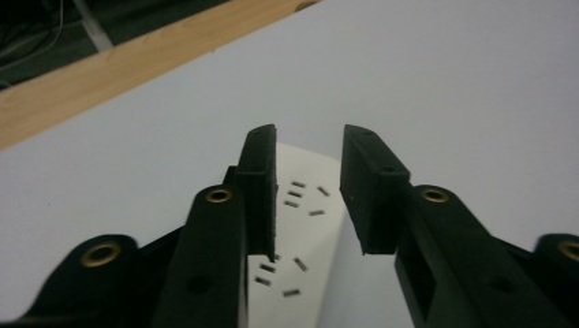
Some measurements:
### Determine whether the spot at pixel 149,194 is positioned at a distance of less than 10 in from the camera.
Yes

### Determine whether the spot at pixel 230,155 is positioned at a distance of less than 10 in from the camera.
Yes

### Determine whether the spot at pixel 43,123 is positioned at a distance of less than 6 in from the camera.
No

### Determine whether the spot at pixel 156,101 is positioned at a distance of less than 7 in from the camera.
No

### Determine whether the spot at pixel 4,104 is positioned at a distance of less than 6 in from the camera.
No

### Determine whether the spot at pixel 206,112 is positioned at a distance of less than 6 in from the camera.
No

